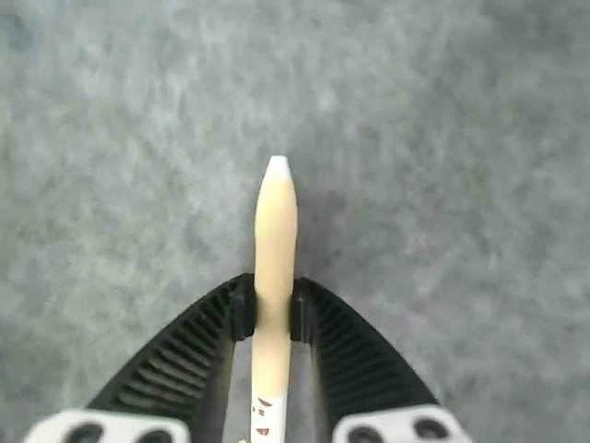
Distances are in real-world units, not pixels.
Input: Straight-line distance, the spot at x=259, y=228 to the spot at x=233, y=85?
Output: Approx. 4.0 cm.
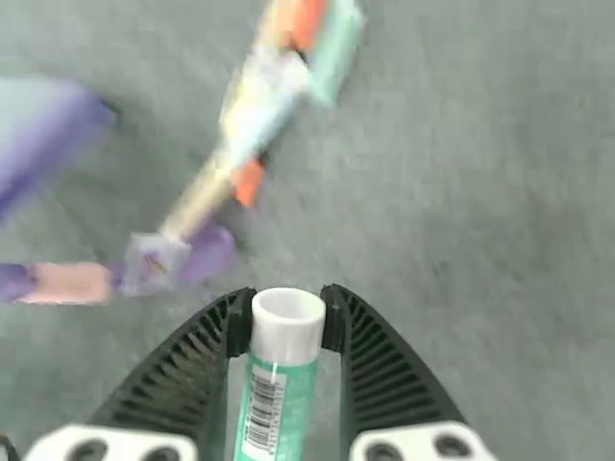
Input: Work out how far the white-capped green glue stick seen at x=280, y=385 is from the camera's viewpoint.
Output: Approx. 11.6 cm.
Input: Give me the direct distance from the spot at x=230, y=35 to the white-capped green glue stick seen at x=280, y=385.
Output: Approx. 24.9 cm.
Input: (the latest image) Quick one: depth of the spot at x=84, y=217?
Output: Approx. 28.0 cm.
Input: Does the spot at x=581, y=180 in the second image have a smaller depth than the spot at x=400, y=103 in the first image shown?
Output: No.
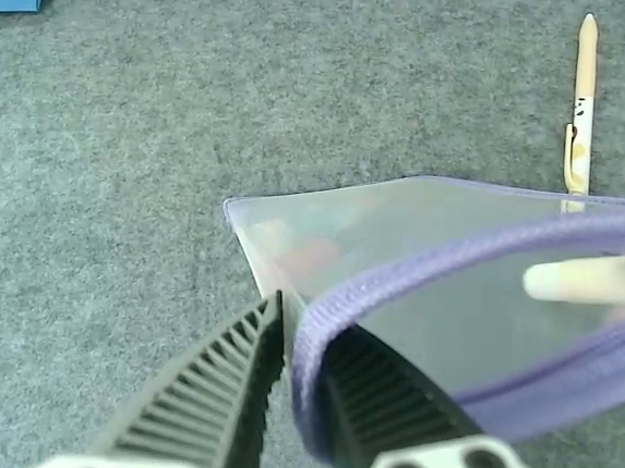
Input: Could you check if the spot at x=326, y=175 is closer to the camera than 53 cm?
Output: Yes.
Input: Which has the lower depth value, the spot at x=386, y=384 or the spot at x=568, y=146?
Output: The spot at x=386, y=384.
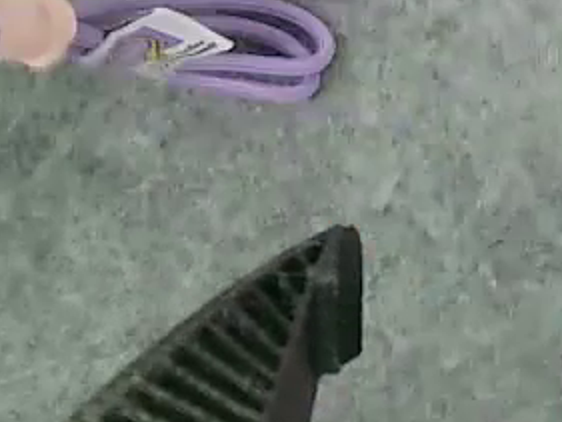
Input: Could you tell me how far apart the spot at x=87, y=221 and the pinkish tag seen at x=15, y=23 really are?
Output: Approx. 9.4 cm.
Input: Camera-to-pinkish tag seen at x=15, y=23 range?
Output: Approx. 19.5 cm.
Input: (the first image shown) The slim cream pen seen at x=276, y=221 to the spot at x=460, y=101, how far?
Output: Approx. 6.0 cm.
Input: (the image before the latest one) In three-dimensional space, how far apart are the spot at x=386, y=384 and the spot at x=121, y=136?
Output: Approx. 29.4 cm.
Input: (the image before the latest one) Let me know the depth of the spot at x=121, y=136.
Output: Approx. 33.7 cm.
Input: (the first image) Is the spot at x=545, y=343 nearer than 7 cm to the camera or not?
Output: No.
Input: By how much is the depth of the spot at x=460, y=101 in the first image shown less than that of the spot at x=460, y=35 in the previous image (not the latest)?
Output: 22.7 cm.
